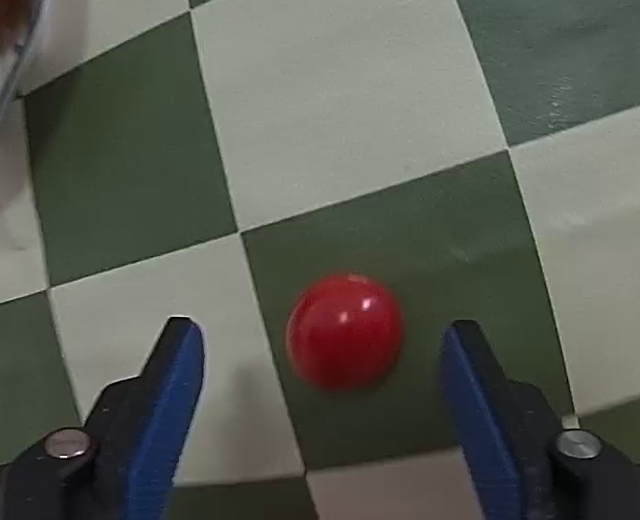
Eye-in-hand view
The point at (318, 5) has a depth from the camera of 0.160 meters.
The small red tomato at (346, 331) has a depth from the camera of 0.138 meters.
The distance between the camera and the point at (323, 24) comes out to 0.159 meters.
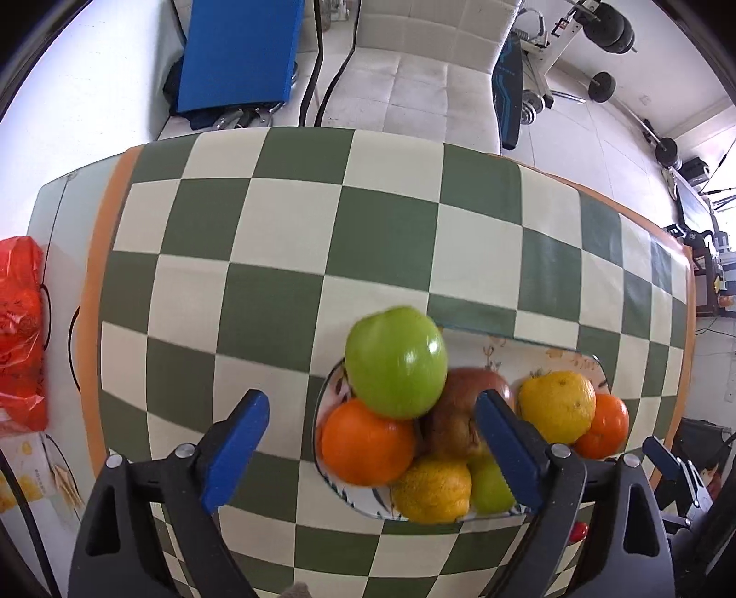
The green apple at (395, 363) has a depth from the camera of 0.134 meters.
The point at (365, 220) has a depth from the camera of 0.211 meters.
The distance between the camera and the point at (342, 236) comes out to 0.210 meters.
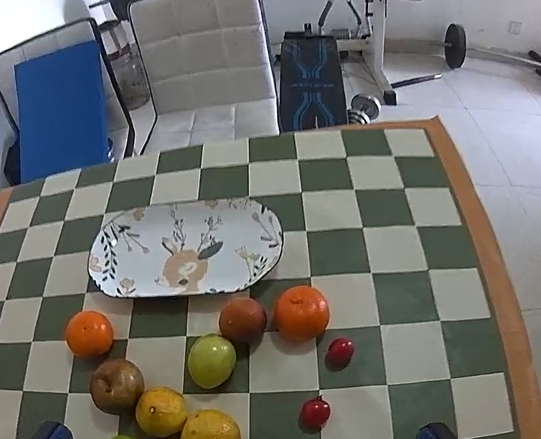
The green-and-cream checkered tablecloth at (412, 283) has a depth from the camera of 0.511 meters.
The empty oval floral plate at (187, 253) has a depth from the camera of 0.562 meters.
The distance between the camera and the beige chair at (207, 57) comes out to 1.221 meters.
